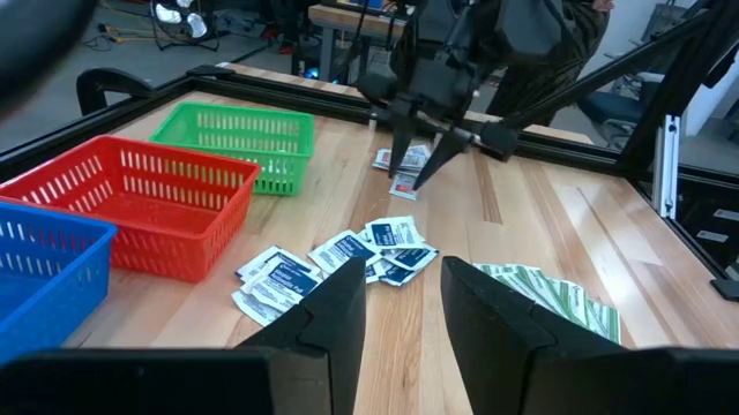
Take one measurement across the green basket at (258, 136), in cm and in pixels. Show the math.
True size ≈ 15.1 cm
Edge pixels: (151, 140), (310, 155)
Apparent size = √((310 - 151)² + (155 - 140)²) = 160 px
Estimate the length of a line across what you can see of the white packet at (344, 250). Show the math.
True size ≈ 5.7 cm
Edge pixels: (310, 258), (371, 244)
Apparent size = √((371 - 310)² + (258 - 244)²) = 63 px
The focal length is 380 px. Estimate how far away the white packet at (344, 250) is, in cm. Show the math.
Distance = focal length · true size / apparent size = 380 · 5.7 / 63 = 34.4 cm
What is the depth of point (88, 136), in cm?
43.4
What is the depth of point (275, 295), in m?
0.285
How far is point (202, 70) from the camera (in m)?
0.656
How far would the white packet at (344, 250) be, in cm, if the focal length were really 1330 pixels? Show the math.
Distance = focal length · true size / apparent size = 1330 · 5.7 / 63 = 120.3 cm
